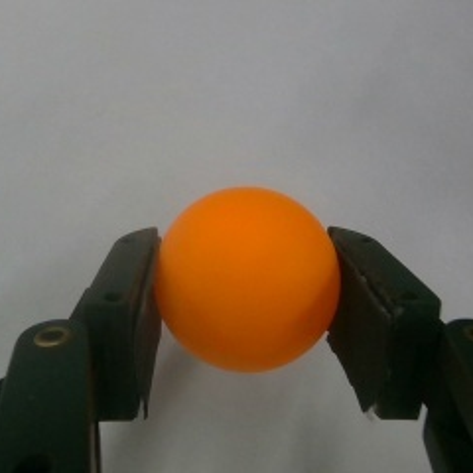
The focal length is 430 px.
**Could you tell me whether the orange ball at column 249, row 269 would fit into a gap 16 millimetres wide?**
nope

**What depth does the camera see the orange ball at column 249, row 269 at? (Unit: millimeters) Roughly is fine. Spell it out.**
sixty-nine millimetres

